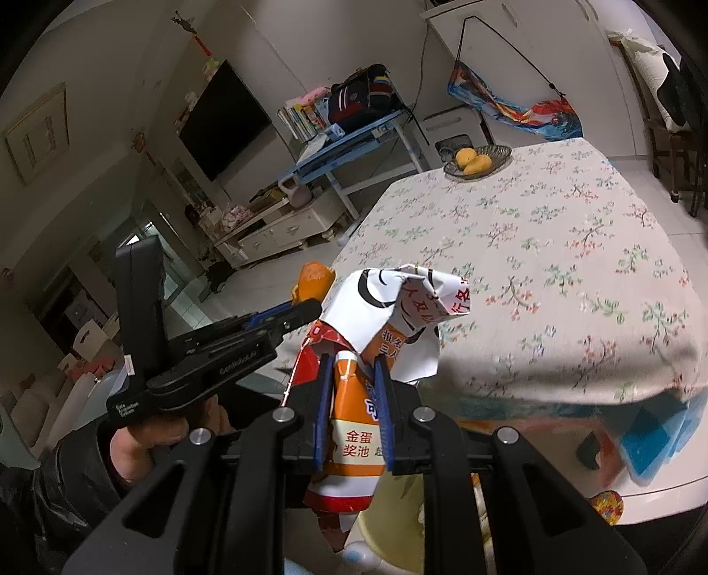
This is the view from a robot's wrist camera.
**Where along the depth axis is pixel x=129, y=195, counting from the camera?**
Pixel x=129, y=195 sits about 127.6 in away.

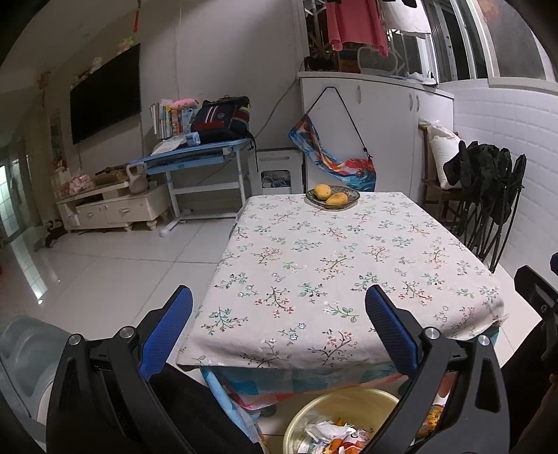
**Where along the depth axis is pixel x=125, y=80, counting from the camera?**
Pixel x=125, y=80 sits about 47.4 in away.

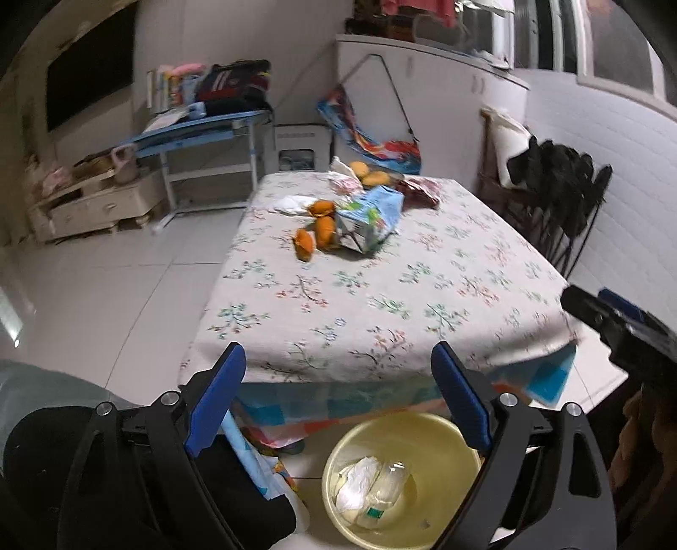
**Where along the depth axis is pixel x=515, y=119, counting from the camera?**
Pixel x=515, y=119 sits about 44.1 in away.

